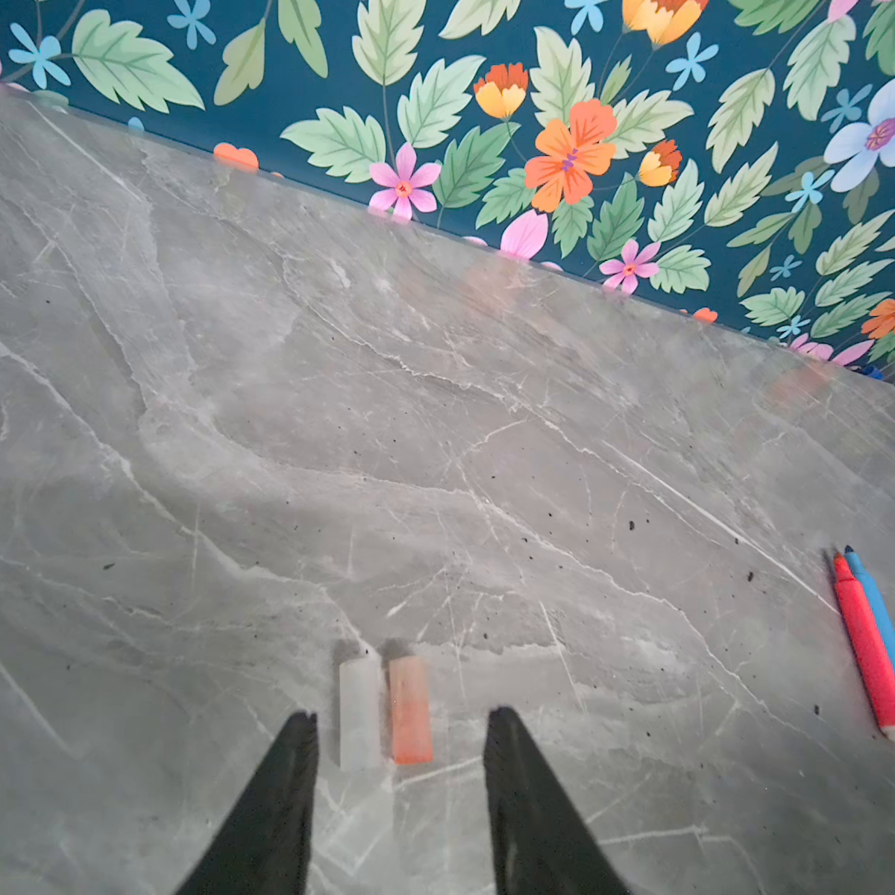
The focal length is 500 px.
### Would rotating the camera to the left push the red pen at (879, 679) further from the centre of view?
Yes

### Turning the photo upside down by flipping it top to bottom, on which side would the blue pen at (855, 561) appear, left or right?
Right

